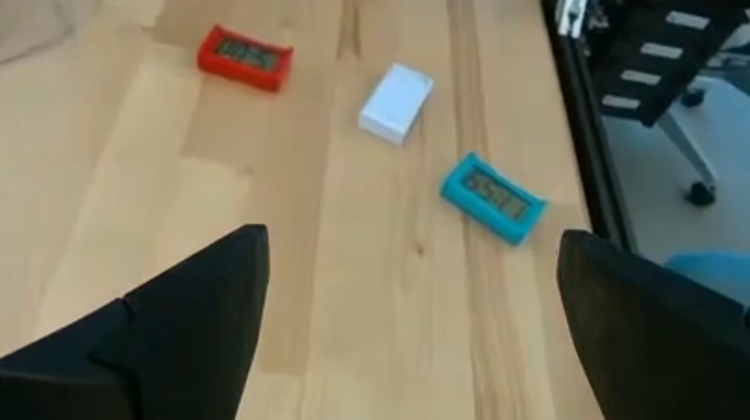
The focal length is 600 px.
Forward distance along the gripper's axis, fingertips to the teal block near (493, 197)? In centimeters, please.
27cm
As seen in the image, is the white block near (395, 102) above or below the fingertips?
above
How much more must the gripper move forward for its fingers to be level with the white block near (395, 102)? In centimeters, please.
32cm
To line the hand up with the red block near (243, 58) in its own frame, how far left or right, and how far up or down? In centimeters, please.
9cm to the left, 3cm down
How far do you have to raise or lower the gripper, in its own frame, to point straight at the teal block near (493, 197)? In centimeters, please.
11cm down
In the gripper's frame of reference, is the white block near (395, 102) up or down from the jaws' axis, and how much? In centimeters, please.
6cm down
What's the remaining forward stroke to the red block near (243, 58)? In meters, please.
0.34m
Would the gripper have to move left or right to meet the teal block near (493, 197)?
right
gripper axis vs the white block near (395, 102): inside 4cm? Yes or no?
no
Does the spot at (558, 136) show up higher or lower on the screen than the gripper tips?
higher
